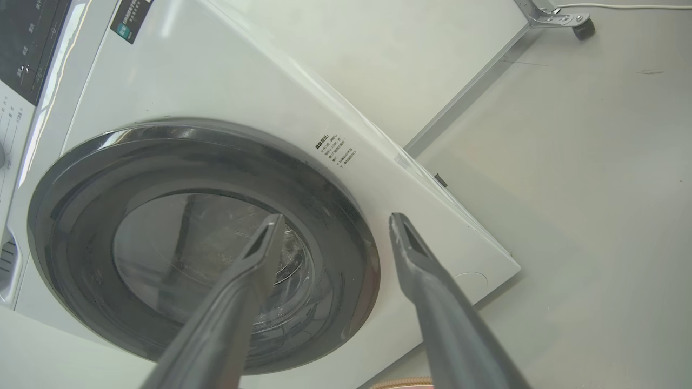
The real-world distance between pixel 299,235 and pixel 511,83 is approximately 93.0 centimetres.
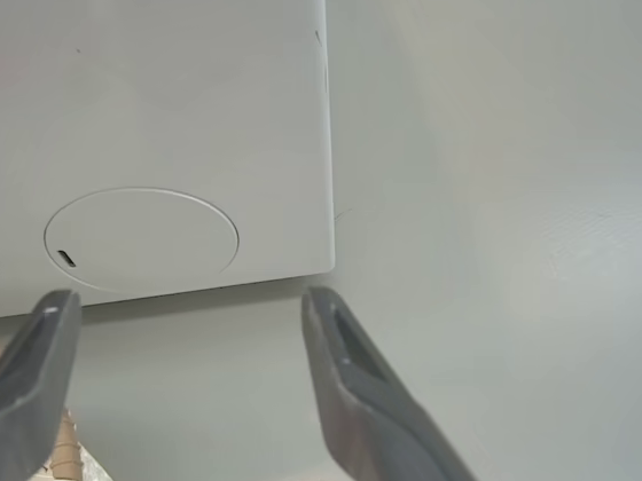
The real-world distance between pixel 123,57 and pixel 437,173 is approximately 29.7 centimetres.
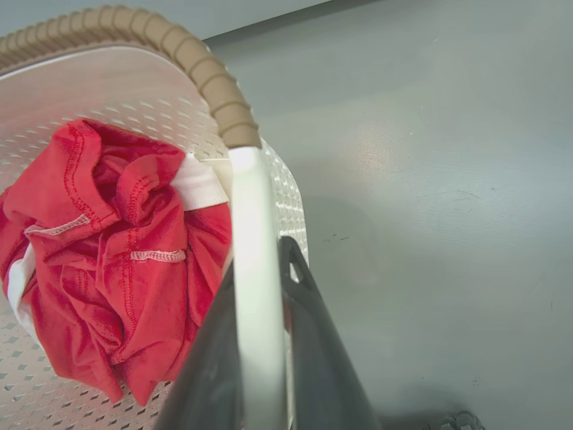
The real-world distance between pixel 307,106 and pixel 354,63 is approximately 8.4 centimetres.
